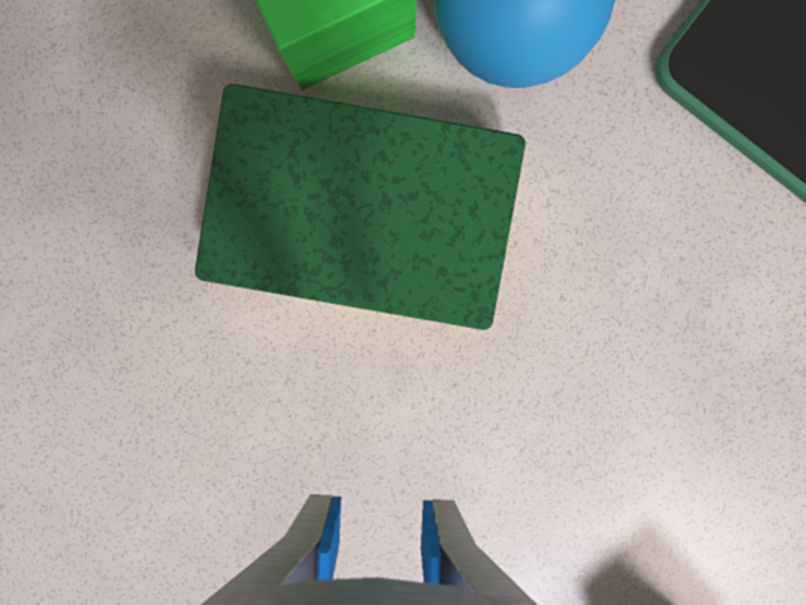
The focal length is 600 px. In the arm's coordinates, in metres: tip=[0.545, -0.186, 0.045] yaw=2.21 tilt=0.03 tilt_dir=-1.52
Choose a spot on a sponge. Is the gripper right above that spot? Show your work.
Sponge: at (359, 207)
Where the gripper would land: (391, 419)
Offset right in the image ≈ -0.014 m
Offset up in the image ≈ 0.077 m
Image right, in the arm's axes = (cos(yaw), sin(yaw)) = (cos(2.21), sin(2.21)) = (-0.597, 0.803)
Image up, in the arm's axes = (-sin(yaw), cos(yaw)) = (-0.803, -0.597)
Move = offset right × image right + offset up × image up = -0.014 × (-0.597, 0.803) + 0.077 × (-0.803, -0.597) = (-0.053, -0.057) m
New position = tip + move = (0.545, -0.186) + (-0.053, -0.057) = (0.492, -0.243) m
Distance to move = √((-0.053)² + (-0.057)²) = 0.078 m
Lined up (within 0.02 m)? 0.078 ≥ 0.02, so no
